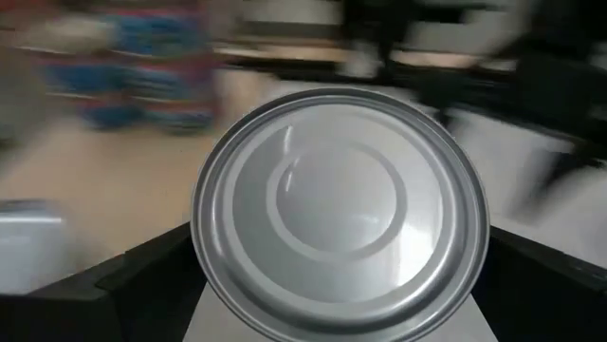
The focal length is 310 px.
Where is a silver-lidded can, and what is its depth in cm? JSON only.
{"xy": [340, 214], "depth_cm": 8.8}
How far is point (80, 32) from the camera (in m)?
0.260
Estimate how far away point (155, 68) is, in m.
0.240
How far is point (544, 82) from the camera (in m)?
0.211
